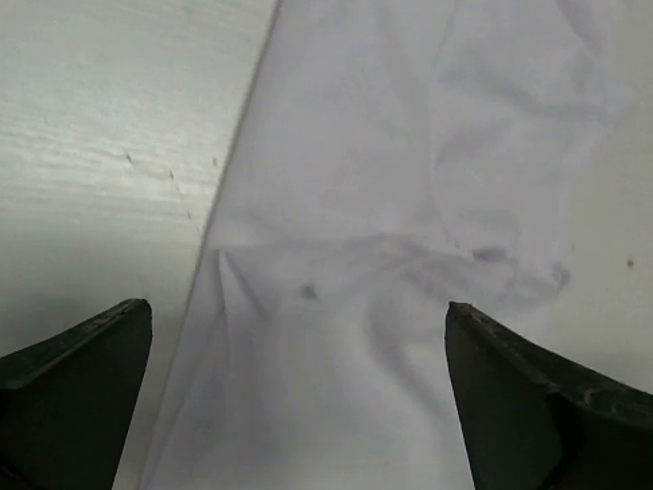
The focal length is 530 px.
Pixel <275, 422> sits 25.6 centimeters from the camera.
The range from the camera to pixel <143, 341> is 14.4 centimeters.
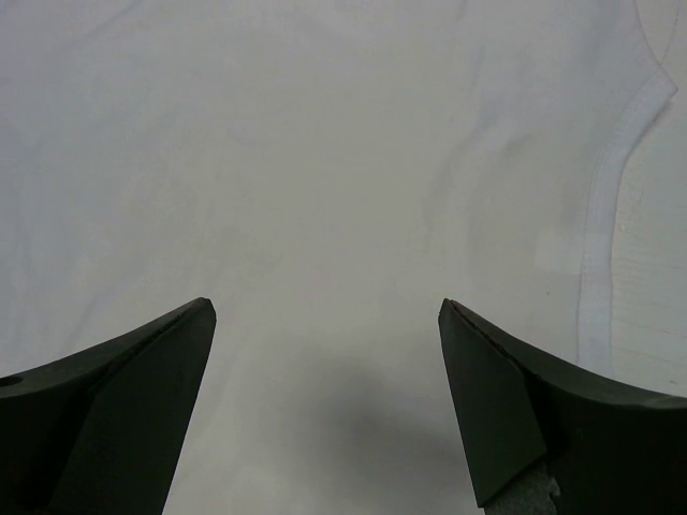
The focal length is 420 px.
Pixel <196, 62> sits 30.2 centimeters from the camera.
The range from the camera to pixel <174, 490> is 27.1 centimeters.
